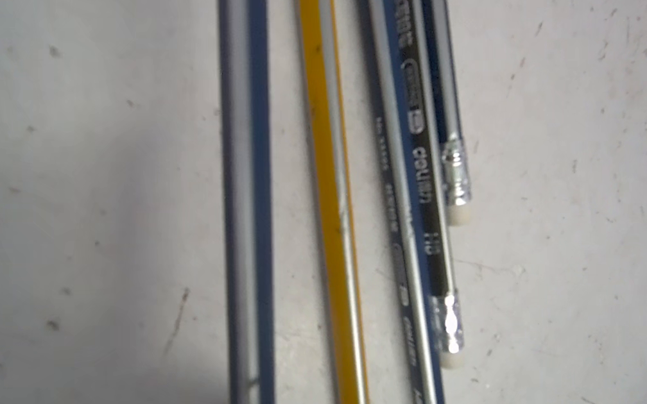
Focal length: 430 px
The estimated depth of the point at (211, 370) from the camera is 89 millimetres.
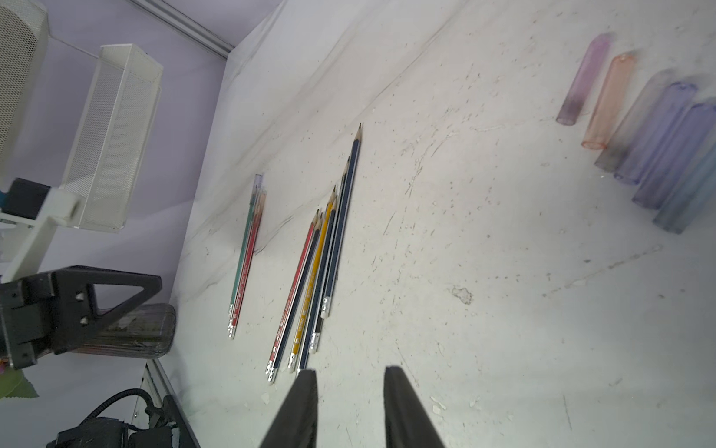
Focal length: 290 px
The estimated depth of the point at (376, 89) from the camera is 304 millimetres.
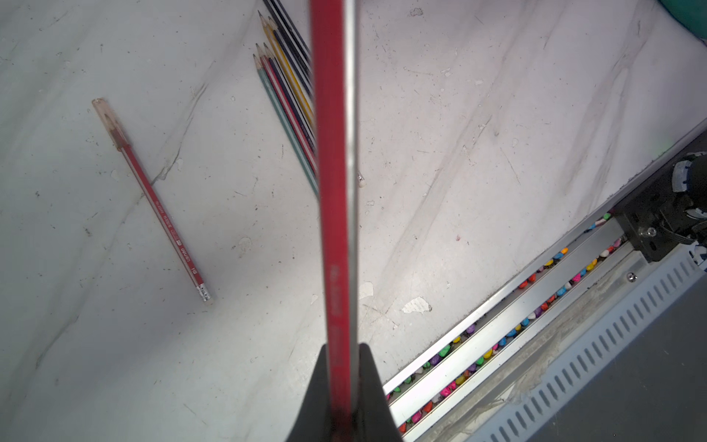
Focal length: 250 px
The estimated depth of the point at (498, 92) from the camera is 277 millimetres.
